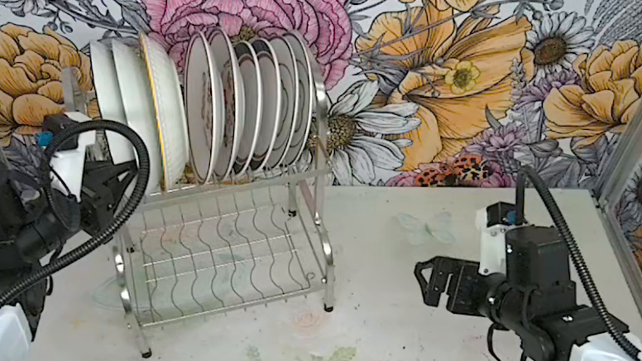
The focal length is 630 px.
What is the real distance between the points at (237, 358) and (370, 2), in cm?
59.9
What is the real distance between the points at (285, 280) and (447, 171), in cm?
43.6
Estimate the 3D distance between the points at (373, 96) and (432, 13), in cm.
17.3
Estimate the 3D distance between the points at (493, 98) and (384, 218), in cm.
29.0
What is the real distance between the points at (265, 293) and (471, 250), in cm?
38.1
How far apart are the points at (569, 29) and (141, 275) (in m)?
0.81
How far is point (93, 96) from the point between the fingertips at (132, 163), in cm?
9.6
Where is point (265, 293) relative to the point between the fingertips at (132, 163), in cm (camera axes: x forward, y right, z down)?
25.3, 15.6, 17.7
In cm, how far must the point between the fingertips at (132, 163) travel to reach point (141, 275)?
34.8
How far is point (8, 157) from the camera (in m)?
1.21
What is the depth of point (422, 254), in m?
1.11
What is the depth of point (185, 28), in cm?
101.4
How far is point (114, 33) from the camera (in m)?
1.02
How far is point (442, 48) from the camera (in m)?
1.04
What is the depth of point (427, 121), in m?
1.15
